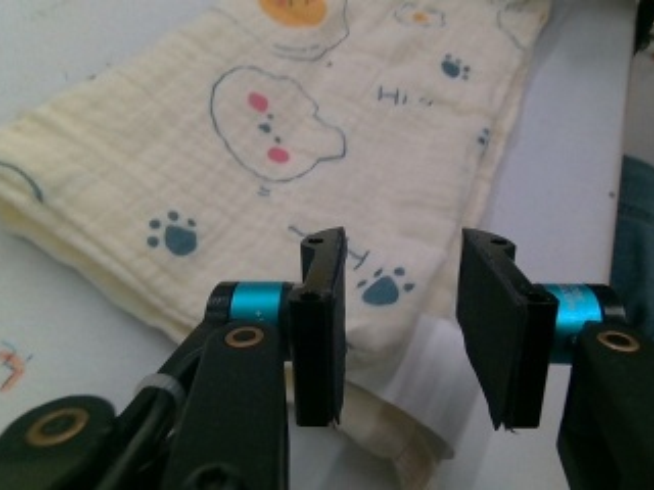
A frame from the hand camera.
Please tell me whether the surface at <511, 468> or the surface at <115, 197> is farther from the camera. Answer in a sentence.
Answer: Of the surface at <511, 468> and the surface at <115, 197>, the more remote from the camera is the surface at <115, 197>.
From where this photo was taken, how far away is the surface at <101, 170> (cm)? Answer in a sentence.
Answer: Along the camera's viewing axis, the surface at <101, 170> is 15.1 centimeters out.
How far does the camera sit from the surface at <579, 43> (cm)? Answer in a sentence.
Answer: The depth at the surface at <579, 43> is 27.4 centimeters.
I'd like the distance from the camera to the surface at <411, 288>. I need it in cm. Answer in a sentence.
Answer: The camera is separated from the surface at <411, 288> by 15.0 centimeters.
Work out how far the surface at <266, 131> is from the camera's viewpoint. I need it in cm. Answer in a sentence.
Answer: From where the picture was taken, the surface at <266, 131> is about 18.4 centimeters away.
